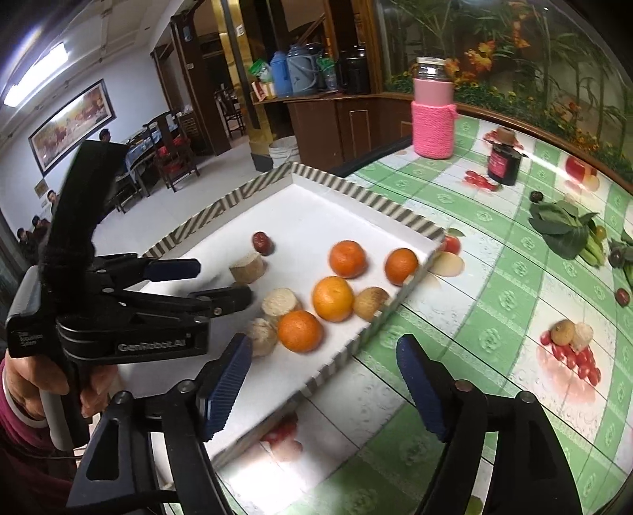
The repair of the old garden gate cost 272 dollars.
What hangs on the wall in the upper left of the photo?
A framed picture
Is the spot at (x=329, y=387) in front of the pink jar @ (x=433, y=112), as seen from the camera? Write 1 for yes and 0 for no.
1
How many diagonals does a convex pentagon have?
A convex pentagon has five diagonals.
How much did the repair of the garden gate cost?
272 dollars
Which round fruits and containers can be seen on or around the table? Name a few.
Oranges, a pink bottle, a small dark jar and a white tray
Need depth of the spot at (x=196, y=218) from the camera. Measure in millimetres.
249
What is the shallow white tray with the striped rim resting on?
The tray is resting on a table with a green and white checked covering.
